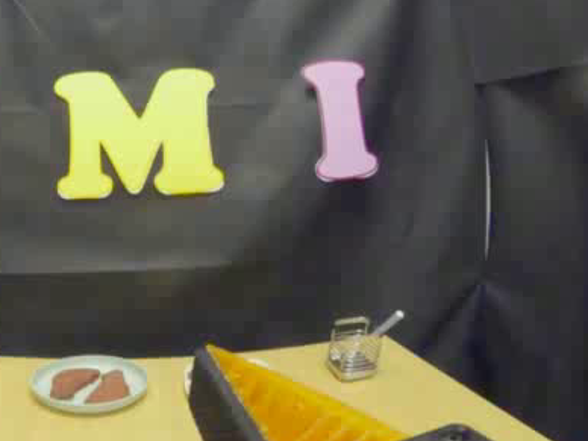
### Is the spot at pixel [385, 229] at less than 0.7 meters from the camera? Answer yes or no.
no

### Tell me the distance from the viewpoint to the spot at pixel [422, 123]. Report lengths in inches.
45.8 inches

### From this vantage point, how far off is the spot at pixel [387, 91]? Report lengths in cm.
111.6 centimeters

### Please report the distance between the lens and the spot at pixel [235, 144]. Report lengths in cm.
99.8 centimeters

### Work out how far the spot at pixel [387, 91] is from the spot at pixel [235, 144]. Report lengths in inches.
15.7 inches

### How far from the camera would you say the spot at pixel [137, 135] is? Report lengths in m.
0.923 meters

